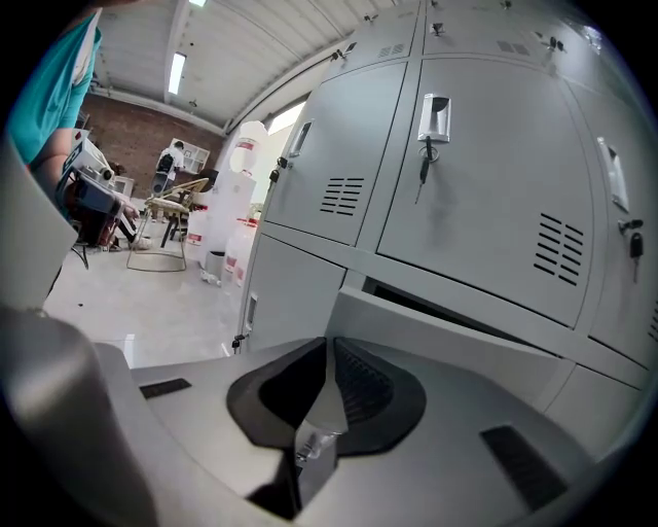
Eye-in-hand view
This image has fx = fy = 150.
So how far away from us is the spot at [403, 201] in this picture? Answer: 6.8 inches
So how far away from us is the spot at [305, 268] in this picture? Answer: 10.2 inches
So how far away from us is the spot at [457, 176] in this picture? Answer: 5.3 inches
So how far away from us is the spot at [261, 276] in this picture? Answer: 13.5 inches
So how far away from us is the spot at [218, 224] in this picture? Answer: 41.0 inches
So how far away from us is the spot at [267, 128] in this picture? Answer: 88.7 inches
